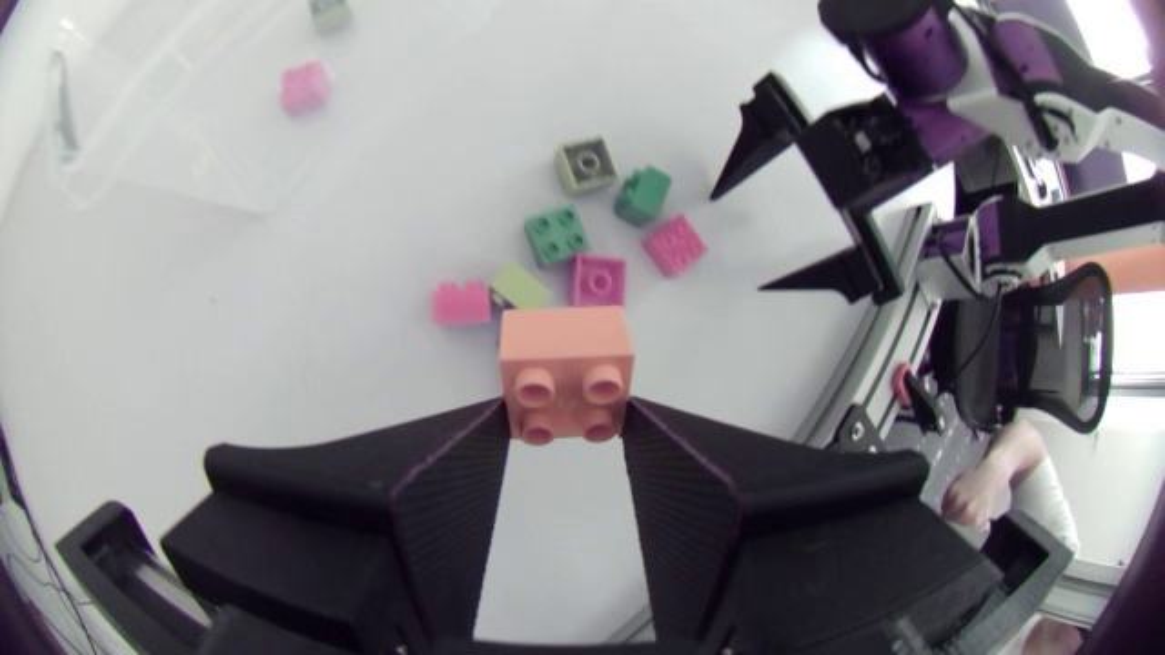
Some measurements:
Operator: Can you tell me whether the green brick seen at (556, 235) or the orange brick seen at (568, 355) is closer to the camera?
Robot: orange brick
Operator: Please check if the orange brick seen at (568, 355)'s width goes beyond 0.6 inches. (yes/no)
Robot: Yes
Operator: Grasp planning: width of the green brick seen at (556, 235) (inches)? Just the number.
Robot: 1.3
